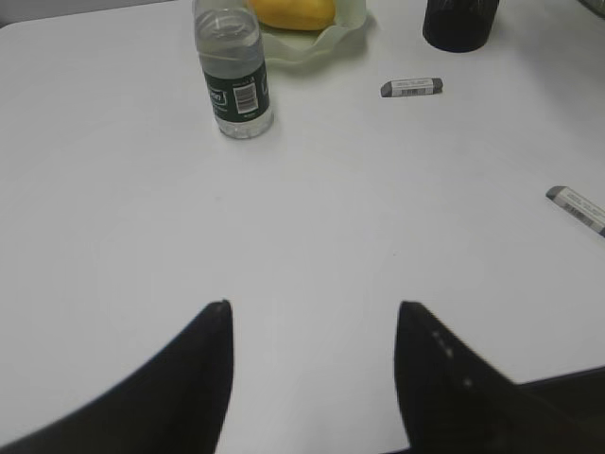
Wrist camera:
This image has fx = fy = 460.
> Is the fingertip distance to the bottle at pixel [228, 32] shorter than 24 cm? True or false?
false
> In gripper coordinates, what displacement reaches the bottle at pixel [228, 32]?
6.9 cm to the left / 7.4 cm up / 32.9 cm forward
